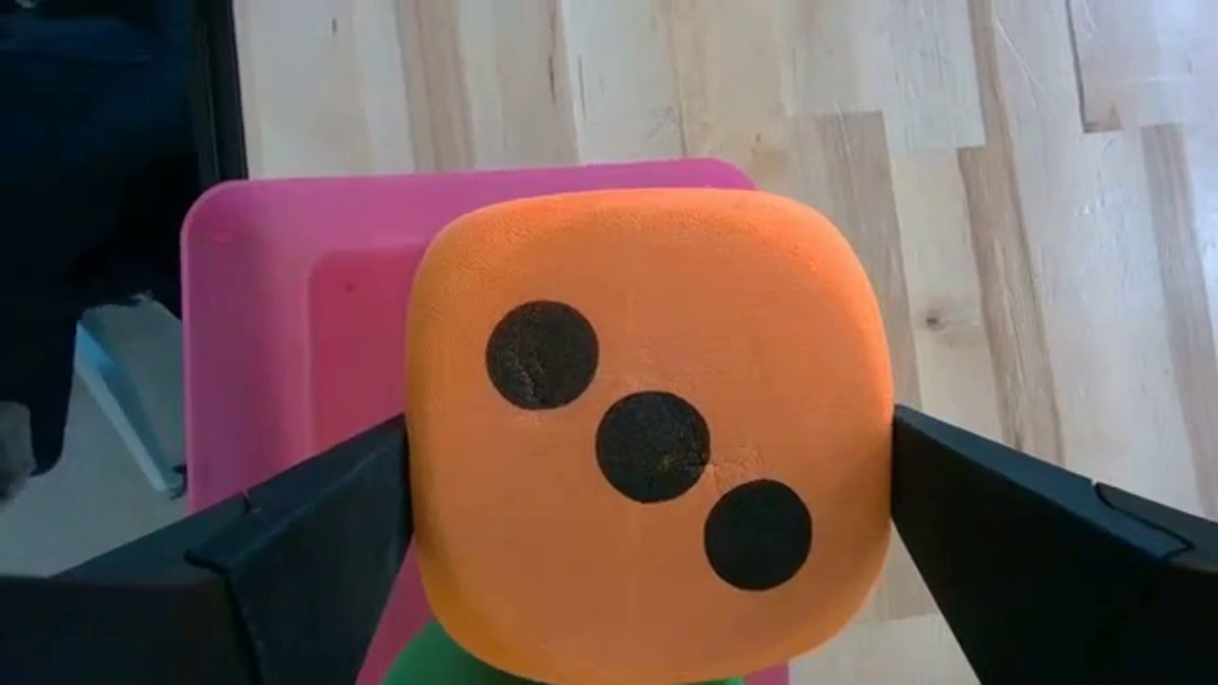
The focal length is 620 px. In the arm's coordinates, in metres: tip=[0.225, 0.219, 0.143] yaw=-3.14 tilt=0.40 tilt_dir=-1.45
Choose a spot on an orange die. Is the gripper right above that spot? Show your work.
Orange die: pixel (648, 438)
Spot straight below the gripper: (666, 442)
Gap right in the image ~ -0.003 m
Gap up in the image ~ 0.004 m
Image right, in the arm's axes = (cos(yaw), sin(yaw)) = (cos(-3.14), sin(-3.14)) = (-1.000, -0.002)
Image up, in the arm's axes = (-sin(yaw), cos(yaw)) = (0.002, -1.000)
Move = gap right * image right + gap up * image up = -0.003 * (-1.000, -0.002) + 0.004 * (0.002, -1.000) = (0.003, -0.004) m
Goal = tip + move = (0.225, 0.219) + (0.003, -0.004) = (0.228, 0.215) m
Distance to move = sqrt(0.003**2 + (-0.004)**2) = 0.005 m
Lined up (within 0.02 m)? 0.005 < 0.02, so yes
